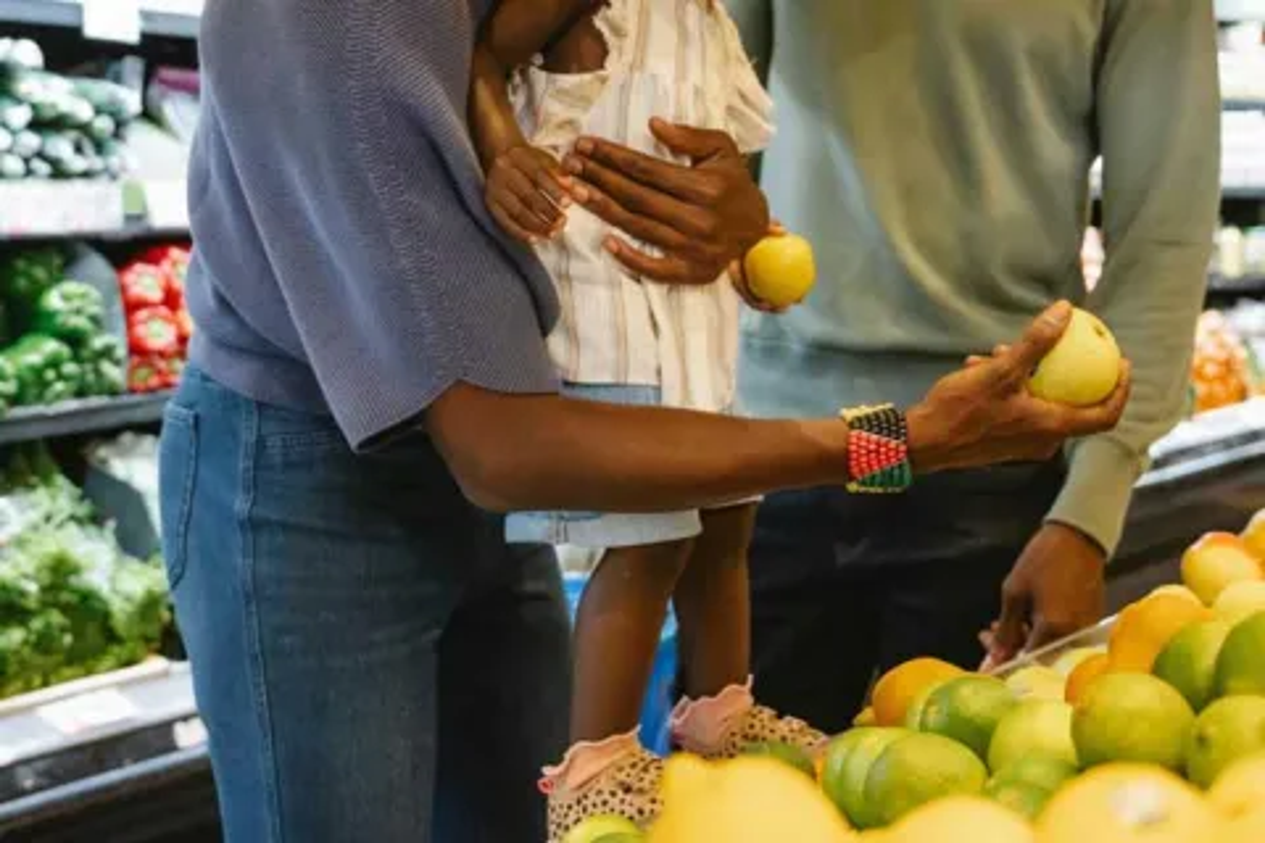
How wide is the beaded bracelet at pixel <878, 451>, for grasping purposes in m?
0.04 m
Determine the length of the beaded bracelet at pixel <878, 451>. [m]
0.06 m
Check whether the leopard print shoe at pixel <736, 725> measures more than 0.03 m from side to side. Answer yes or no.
Yes
